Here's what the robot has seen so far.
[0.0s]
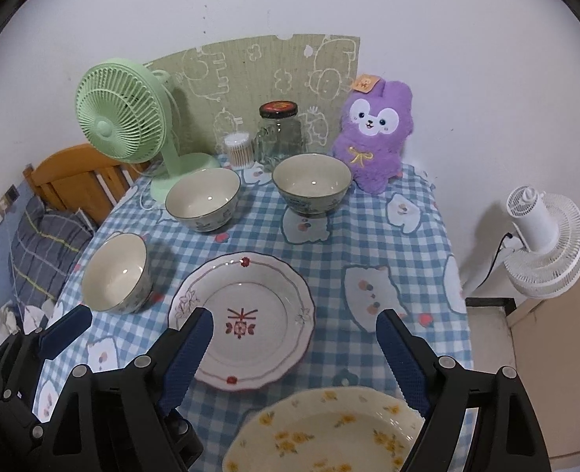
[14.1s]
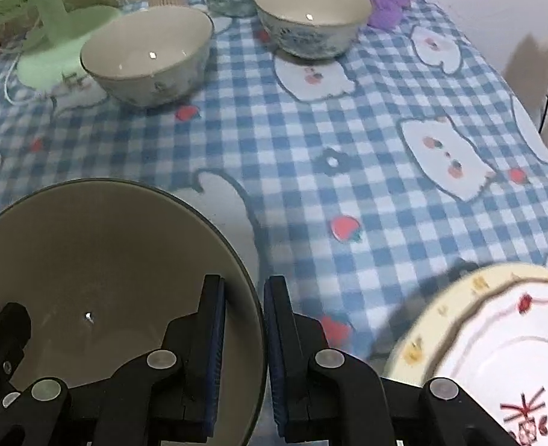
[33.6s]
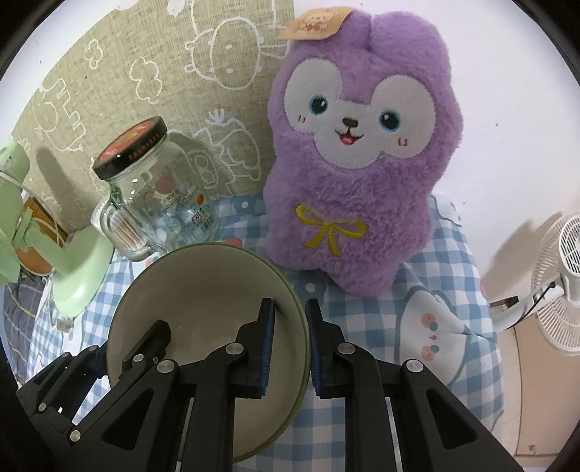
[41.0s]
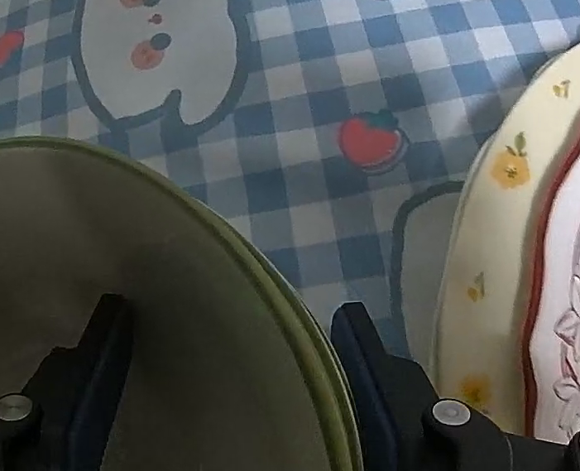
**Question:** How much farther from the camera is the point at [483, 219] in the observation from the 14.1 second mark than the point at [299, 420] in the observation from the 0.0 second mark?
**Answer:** 10.3 centimeters.

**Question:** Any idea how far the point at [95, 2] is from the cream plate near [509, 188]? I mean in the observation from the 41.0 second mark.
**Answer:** 20.0 centimeters.

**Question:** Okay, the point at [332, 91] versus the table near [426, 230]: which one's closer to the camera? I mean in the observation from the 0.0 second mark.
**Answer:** The table near [426, 230].

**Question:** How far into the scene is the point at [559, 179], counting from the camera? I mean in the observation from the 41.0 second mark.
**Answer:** 12.3 centimeters.

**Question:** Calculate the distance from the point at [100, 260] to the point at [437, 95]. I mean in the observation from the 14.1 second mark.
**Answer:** 36.2 centimeters.

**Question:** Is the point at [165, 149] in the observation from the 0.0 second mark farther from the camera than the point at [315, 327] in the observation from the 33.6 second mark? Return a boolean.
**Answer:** True

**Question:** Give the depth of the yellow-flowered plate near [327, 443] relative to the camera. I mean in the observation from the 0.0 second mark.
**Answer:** 17.3 centimeters.

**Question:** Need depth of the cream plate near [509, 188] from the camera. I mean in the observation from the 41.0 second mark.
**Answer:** 13.1 centimeters.

